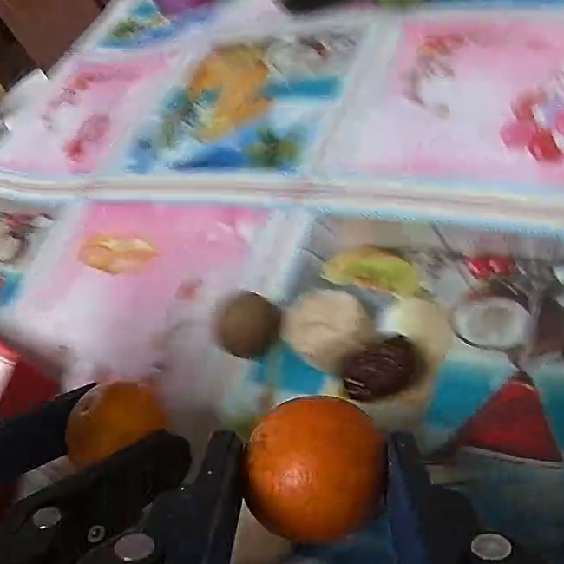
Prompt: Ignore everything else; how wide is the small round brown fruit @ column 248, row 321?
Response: 0.023 m

